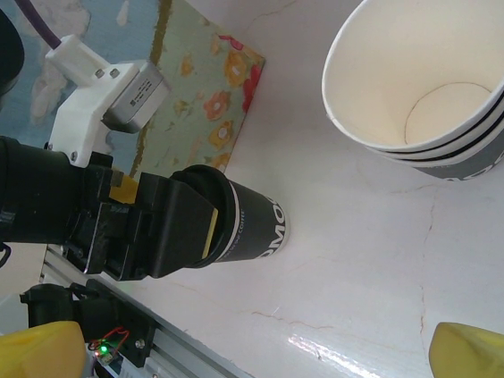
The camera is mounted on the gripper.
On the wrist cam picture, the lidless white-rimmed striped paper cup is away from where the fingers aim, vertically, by 4.3 centimeters up.
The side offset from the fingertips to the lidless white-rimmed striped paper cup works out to 12.0 centimeters to the right.
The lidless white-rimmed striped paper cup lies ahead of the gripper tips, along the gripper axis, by 19.1 centimeters.
